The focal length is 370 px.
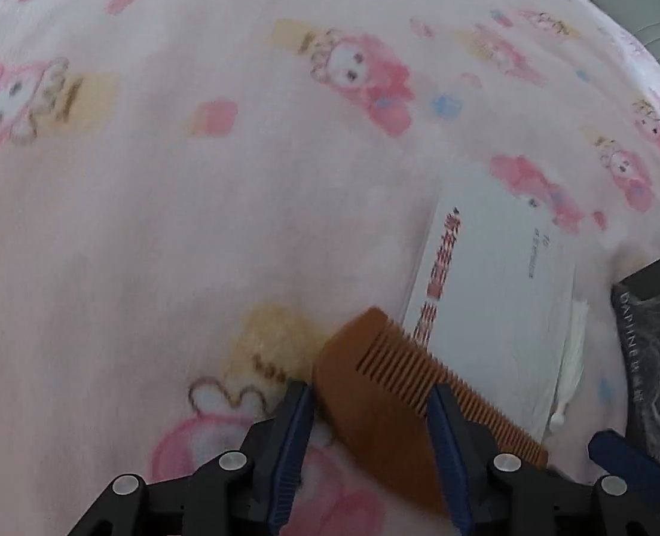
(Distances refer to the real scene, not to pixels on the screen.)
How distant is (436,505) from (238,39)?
0.758 feet

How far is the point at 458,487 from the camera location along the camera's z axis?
0.223 ft

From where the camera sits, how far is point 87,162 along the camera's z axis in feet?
0.357

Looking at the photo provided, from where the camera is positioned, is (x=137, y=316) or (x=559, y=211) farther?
(x=559, y=211)

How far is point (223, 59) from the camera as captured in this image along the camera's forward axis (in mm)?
153

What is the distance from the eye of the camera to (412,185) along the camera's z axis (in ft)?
0.557

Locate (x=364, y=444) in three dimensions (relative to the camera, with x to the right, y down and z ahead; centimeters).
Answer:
(1.0, 5.7, 10.8)

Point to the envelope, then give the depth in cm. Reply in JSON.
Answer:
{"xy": [488, 281], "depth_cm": 15.5}

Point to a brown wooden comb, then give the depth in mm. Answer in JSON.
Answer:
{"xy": [380, 388], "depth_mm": 116}

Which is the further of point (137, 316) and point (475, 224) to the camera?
point (475, 224)

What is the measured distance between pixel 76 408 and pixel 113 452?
1.6cm

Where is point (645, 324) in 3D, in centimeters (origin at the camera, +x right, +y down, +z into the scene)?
(20.9, 3.3, 17.6)

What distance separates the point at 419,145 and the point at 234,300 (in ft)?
0.428

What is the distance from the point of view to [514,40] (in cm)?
30.5

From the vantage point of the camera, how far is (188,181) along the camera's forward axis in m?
0.123

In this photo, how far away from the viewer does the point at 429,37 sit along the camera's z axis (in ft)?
0.797

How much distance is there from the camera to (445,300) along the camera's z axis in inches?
5.74

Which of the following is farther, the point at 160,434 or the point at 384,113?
the point at 384,113
